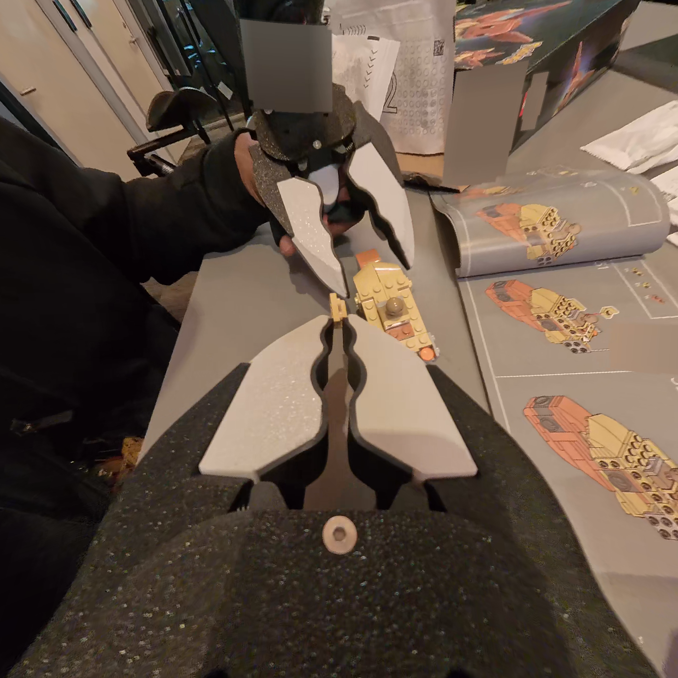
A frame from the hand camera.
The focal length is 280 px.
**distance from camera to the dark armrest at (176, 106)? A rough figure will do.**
around 0.44 meters

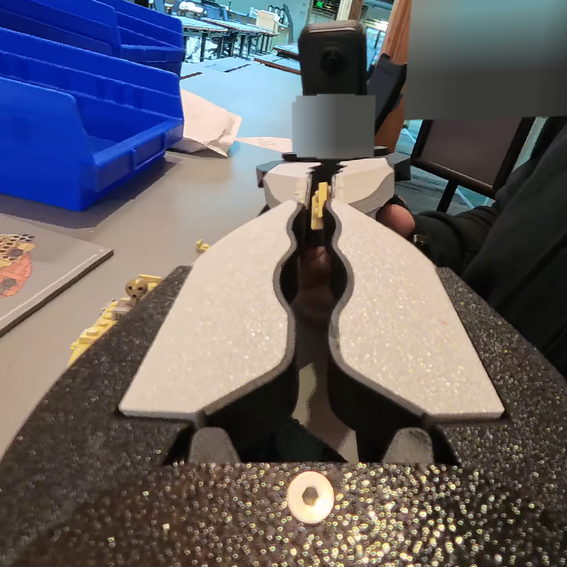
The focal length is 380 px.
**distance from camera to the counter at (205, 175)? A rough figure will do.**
around 0.48 meters

